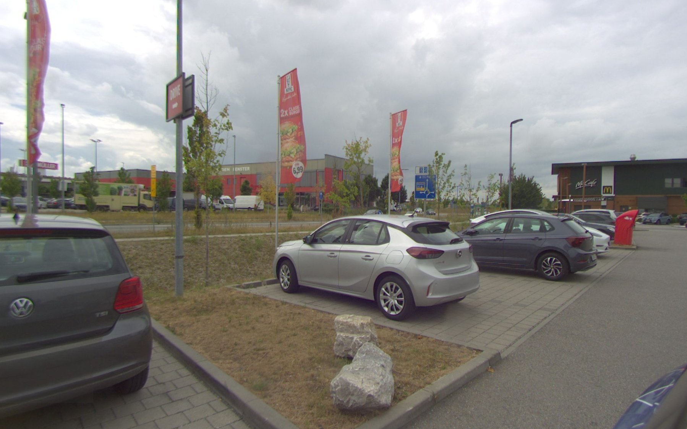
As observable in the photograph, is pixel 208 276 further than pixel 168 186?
No

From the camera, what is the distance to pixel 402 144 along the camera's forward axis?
18.9 metres

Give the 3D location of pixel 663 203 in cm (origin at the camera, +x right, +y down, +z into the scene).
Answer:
(4903, -169, 5822)

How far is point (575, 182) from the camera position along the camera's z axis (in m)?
64.7

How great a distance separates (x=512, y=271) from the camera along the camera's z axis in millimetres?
9541

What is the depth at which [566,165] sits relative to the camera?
6526cm

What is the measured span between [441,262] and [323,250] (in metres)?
2.03

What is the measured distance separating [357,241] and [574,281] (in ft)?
17.5

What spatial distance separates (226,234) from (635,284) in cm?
1644

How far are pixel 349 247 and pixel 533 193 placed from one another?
54420 millimetres

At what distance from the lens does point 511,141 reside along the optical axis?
19198mm

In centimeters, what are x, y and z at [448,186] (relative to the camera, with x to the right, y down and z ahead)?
(614, -159, 2212)

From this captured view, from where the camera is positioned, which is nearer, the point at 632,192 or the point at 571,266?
the point at 571,266

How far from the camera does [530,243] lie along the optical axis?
8749 millimetres

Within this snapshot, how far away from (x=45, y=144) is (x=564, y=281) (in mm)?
11725

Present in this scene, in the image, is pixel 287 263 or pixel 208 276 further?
pixel 208 276

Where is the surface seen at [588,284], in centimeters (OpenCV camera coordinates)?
(497, 137, 772)

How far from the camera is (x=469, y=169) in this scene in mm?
27842

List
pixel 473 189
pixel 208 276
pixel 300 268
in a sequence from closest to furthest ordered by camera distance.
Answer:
pixel 300 268 → pixel 208 276 → pixel 473 189

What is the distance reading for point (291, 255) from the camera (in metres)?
7.00

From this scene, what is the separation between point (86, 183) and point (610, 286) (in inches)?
1760

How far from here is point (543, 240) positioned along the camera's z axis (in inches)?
338

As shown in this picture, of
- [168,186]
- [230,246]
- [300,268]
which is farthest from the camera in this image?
[168,186]
